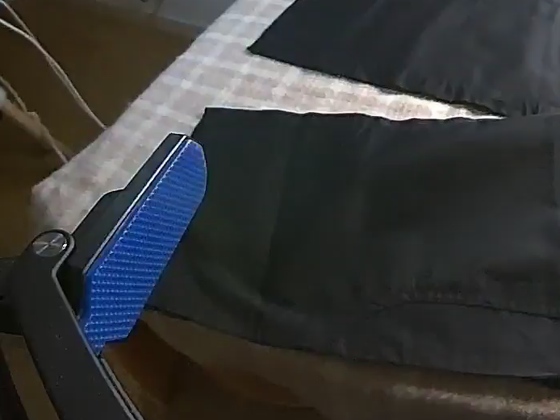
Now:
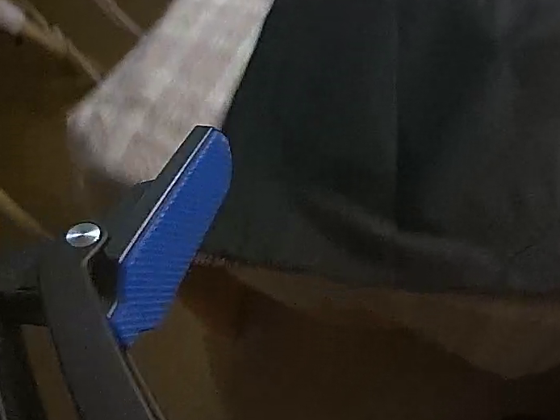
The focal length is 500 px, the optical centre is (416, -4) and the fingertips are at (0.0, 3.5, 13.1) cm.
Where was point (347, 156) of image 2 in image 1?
[236, 242]
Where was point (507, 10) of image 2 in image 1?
[381, 137]
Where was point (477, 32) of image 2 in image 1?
[353, 154]
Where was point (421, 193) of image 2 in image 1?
[284, 275]
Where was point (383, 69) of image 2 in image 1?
[275, 178]
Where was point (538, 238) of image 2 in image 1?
[369, 318]
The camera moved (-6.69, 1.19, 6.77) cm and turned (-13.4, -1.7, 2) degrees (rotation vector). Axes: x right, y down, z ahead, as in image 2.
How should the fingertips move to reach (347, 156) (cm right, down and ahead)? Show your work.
Match in image 1: (236, 242)
Lens distortion: too large to triangulate
Depth ~ 23.9 cm
Right of the camera ~ -3.5 cm
Down from the camera ~ 8.0 cm
From the fingertips = (right, down, depth) - fingertips = (-3.5, 8.0, 23.9) - (0.0, 3.5, 13.1) = (-3.5, 4.5, 10.8) cm
Would the fingertips close on that exact spot? no
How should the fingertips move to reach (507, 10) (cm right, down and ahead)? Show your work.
Match in image 1: (381, 137)
Lens distortion: small
With the camera's turn undone = (381, 137) rotated by (13.4, 1.7, -2) degrees = (400, 17)
Disparity in x = 400 - 507 = -107 px
Pixels from centre = 400 - 416 = -16 px
Depth = (focal length * move right - pixels from centre * move ahead) / disparity = (500 * (-6.69) - (-16) * 6.77) / (-107) = (-3345 - (-108.32)) / (-107) = -3236.68 / (-107) = 30.2 cm
Right of the camera = (x - centre x) * depth / focal length = (507 - 416) * 30.2 / 500 = 5.5 cm
Down from the camera = (y - centre y) * depth / focal length = (10 - (-4)) * 30.2 / 500 = 0.8 cm
From the fingertips = (right, down, depth) - fingertips = (5.5, 0.8, 30.2) - (0.0, 3.5, 13.1) = (5.5, -2.7, 17.1) cm
Would the fingertips close on that exact spot? no
